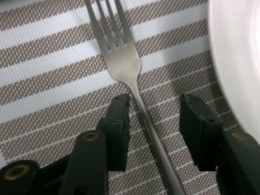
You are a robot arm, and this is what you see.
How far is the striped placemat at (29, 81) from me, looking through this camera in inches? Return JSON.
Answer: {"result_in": 4.8}
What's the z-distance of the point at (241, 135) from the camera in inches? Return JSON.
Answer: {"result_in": 2.6}
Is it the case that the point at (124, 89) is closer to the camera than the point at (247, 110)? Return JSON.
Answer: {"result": false}
